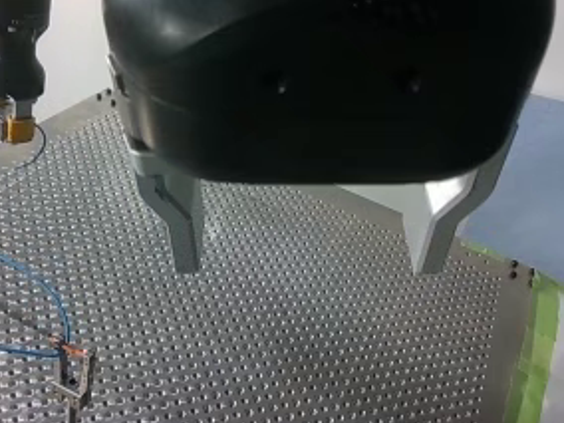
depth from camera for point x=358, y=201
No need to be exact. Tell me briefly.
About 103 centimetres.
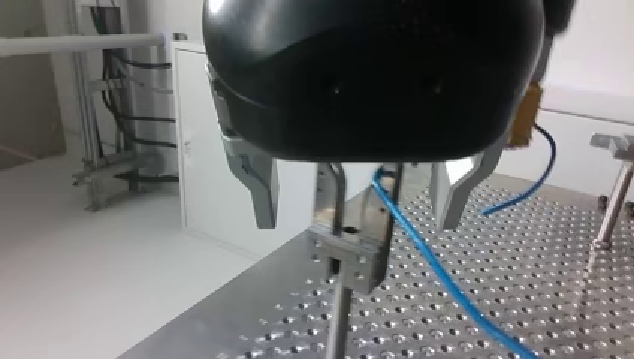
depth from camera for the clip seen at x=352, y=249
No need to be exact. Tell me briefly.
About 17 centimetres.
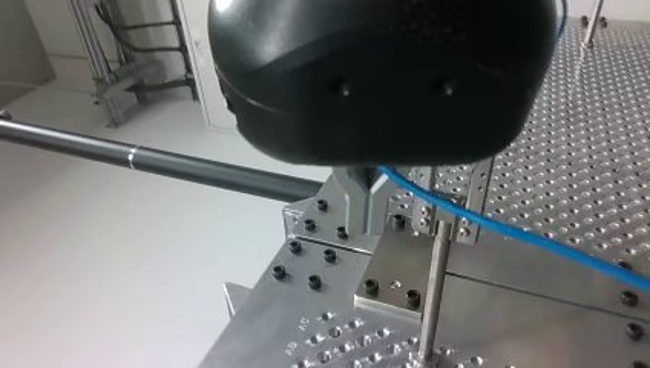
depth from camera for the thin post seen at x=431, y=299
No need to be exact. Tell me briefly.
About 26 centimetres.
